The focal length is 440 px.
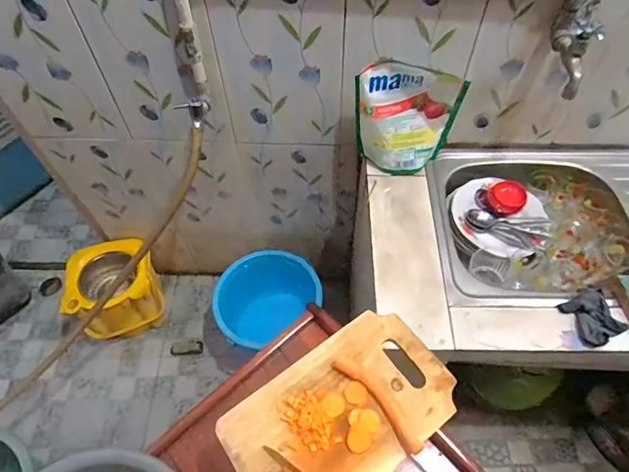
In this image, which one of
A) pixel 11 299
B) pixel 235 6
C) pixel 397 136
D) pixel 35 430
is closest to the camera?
pixel 235 6

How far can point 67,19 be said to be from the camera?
81.0cm

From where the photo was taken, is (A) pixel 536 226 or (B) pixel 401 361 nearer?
(B) pixel 401 361

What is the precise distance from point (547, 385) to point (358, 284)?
63.9cm

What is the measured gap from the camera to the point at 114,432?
1.334 meters

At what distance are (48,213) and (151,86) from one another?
106.4cm

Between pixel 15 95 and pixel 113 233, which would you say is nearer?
pixel 15 95

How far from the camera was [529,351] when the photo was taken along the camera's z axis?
0.754m

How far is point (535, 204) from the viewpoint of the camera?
95.7cm

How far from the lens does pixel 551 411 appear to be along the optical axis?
1.280 metres

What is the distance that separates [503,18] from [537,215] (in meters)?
0.418

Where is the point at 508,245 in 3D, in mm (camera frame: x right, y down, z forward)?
(415, 21, 919)

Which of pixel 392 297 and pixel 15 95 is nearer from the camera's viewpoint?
pixel 392 297

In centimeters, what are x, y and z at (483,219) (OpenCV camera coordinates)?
(37.0, -3.6, 94.4)

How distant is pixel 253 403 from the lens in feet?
1.929

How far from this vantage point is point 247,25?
2.616ft

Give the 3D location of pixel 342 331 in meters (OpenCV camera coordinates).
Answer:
(0.041, 0.139, 0.636)

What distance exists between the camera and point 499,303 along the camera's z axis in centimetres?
80.6

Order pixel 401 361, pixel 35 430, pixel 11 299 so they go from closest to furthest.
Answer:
1. pixel 401 361
2. pixel 35 430
3. pixel 11 299

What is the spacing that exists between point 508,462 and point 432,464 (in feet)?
2.280

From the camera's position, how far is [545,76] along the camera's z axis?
2.764 ft

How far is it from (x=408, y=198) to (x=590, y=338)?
1.357ft

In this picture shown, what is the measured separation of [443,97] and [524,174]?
0.320m
